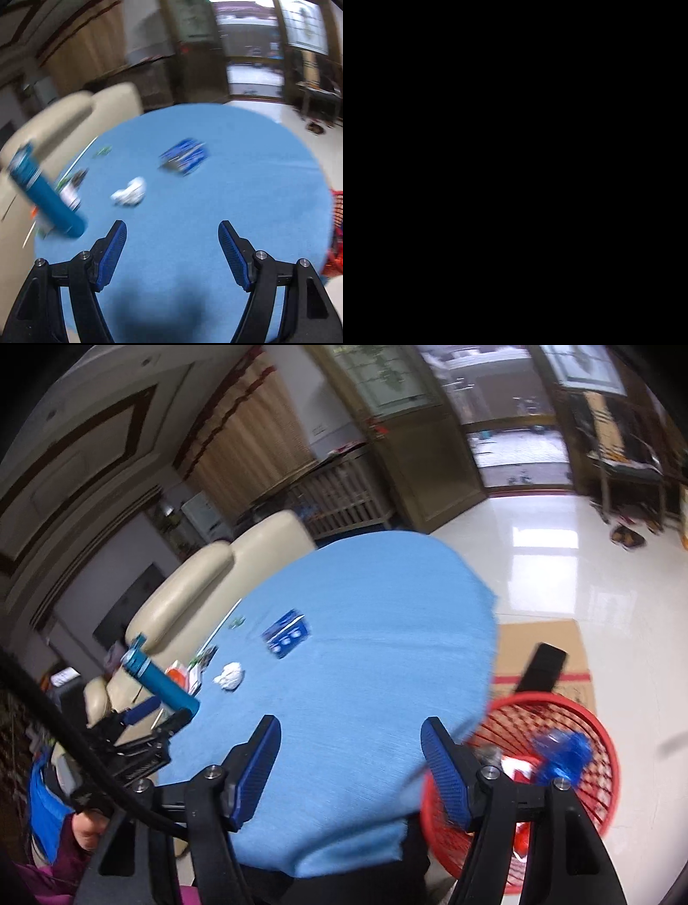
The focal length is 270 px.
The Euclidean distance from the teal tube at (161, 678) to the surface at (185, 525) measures 4.677 m.
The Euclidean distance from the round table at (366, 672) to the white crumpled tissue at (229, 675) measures 0.296 m.
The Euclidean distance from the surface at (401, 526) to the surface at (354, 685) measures 2.161 m.
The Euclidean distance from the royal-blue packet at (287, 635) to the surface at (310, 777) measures 0.286 m.
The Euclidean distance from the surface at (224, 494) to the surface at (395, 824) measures 4.745 m.
